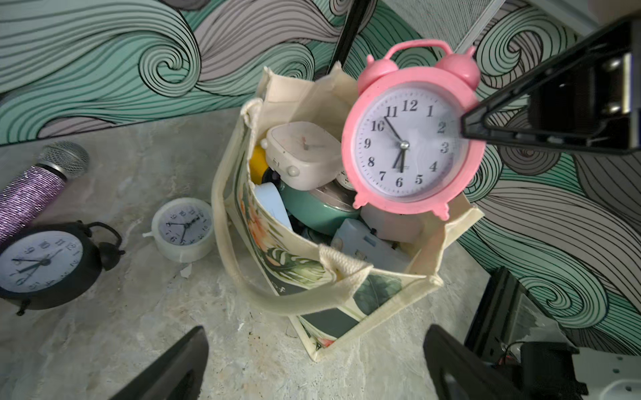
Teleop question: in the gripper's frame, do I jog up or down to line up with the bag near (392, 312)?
down
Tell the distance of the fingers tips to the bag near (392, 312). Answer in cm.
12.6 cm
